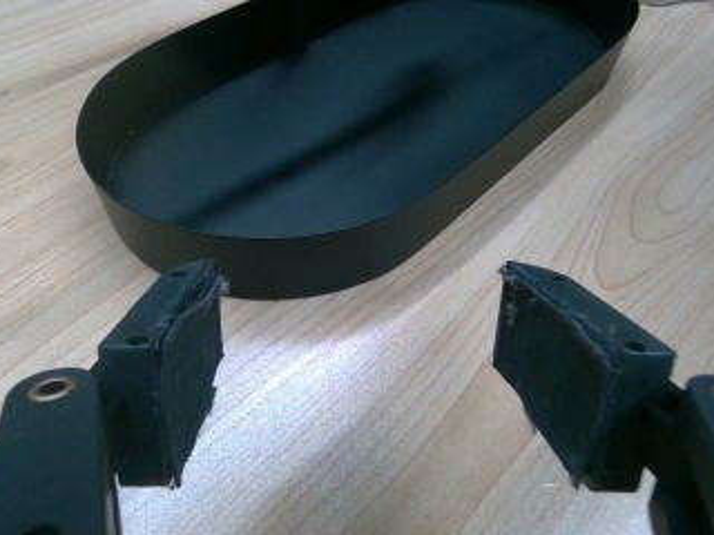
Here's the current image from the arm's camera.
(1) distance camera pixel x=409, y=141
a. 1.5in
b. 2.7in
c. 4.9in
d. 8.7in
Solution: d
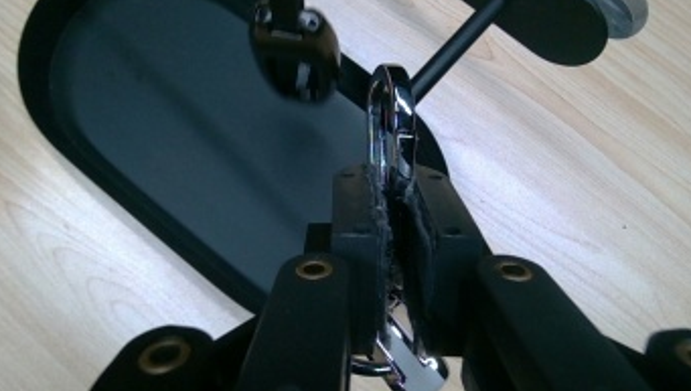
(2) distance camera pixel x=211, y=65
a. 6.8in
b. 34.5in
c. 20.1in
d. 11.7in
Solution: d
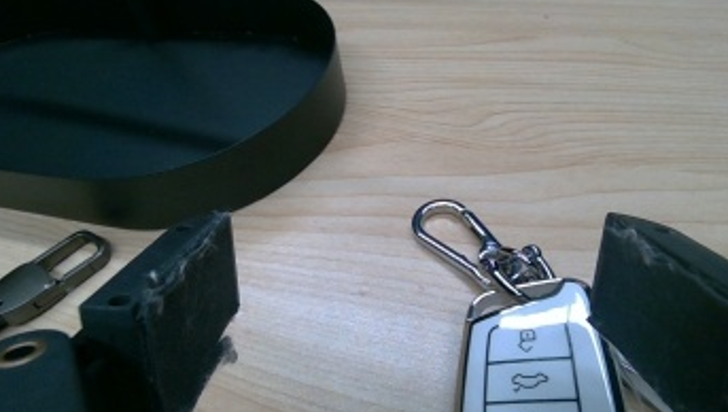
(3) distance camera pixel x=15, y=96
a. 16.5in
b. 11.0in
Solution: b
